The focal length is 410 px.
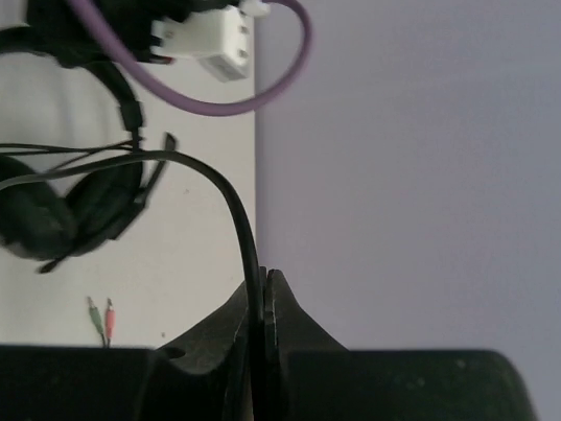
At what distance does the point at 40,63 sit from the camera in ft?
1.43

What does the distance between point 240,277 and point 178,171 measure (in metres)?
0.22

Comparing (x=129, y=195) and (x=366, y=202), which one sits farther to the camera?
(x=366, y=202)

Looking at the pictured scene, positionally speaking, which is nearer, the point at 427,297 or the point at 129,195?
the point at 129,195

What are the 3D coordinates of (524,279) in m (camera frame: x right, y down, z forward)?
(0.323, 0.091, 0.530)

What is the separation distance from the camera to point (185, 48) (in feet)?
0.99

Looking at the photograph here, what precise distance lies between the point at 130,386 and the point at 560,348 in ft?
2.05

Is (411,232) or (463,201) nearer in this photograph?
(463,201)

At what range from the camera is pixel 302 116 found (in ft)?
2.34

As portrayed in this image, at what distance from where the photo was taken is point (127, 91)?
383 mm

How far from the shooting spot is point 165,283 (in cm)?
56.8

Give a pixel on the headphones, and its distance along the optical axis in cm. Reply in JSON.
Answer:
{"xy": [44, 208], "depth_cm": 31.2}

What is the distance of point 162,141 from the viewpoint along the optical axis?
0.57 metres

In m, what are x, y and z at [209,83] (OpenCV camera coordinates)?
(-0.112, -0.200, 0.653)

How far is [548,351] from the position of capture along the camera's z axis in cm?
51.3

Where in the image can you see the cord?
(243,218)

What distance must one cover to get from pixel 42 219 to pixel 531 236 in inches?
21.84

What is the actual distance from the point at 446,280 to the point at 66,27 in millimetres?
537

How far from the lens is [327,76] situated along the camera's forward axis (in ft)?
2.25
